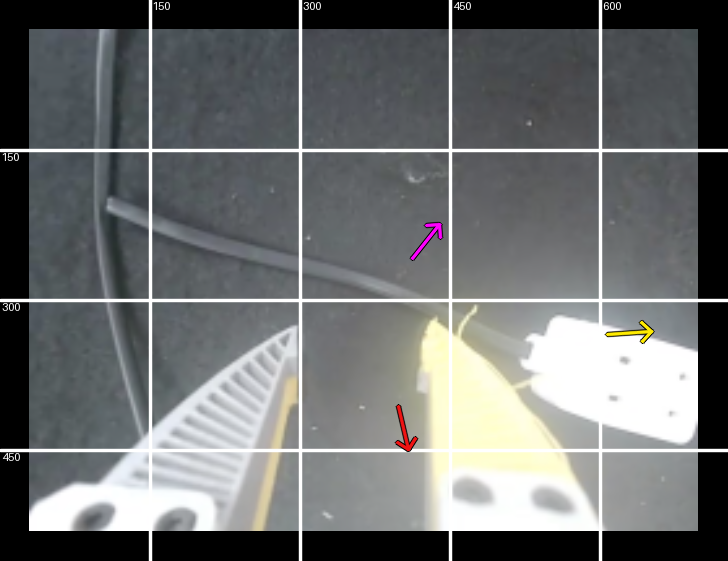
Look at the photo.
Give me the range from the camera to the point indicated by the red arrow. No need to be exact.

Approx. 15 centimeters

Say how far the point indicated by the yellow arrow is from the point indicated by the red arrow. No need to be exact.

Approx. 9 centimeters

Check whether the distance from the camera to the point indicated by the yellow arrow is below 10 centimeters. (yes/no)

No

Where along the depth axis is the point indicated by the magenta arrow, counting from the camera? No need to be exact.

Approx. 15 centimeters

